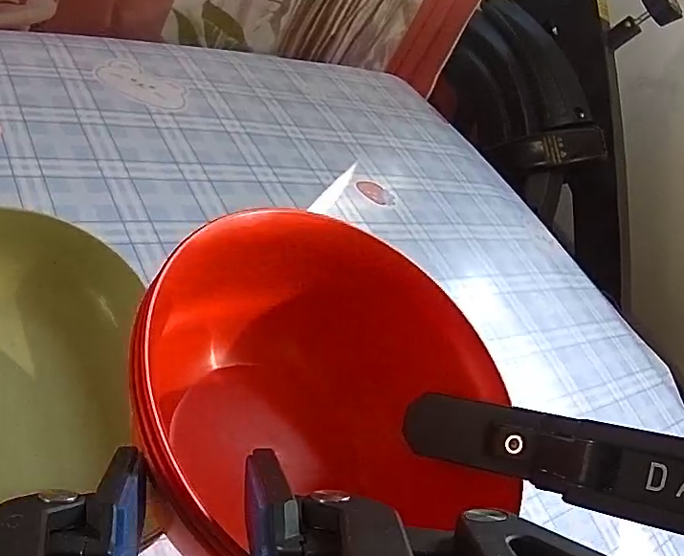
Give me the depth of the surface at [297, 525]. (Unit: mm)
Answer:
About 107 mm.
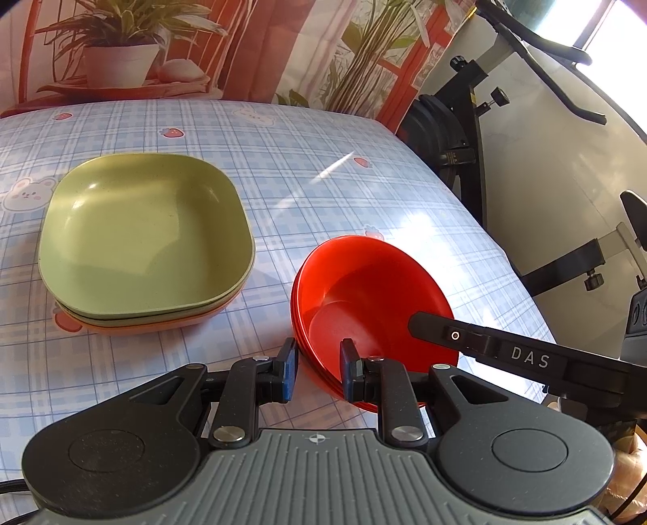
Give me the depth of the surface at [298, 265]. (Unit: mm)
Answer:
About 259 mm.
